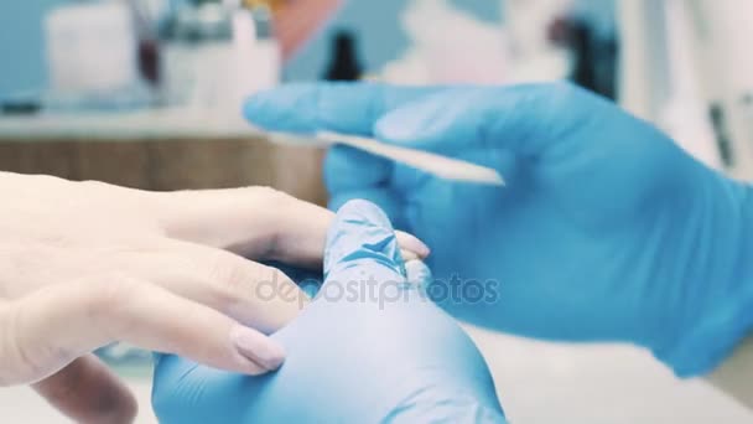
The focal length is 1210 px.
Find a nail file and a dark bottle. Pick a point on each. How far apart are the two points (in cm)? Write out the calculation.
Nail file: at (403, 156), depth: about 48.4 cm
Dark bottle: at (343, 58), depth: about 81.5 cm
Difference in the image plane: about 8.7 cm
Depth difference = 81.5 - 48.4 = 33.1 cm
Straight-line distance = sqrt(difference in the image plane^2 + depth difference^2) = sqrt(8.7^2 + 33.1^2) = 34.2 cm
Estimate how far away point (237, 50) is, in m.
0.761
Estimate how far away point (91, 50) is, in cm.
77.4
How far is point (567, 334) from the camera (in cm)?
56.9
